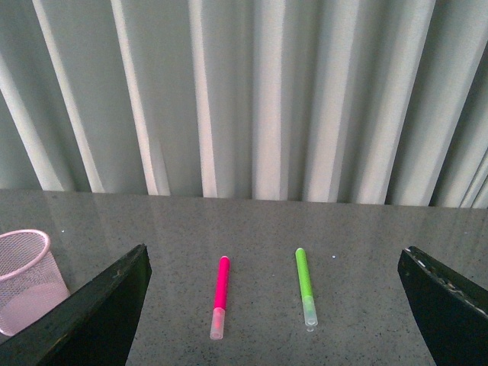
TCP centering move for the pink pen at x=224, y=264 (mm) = 38 left and 258 down
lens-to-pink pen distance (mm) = 452
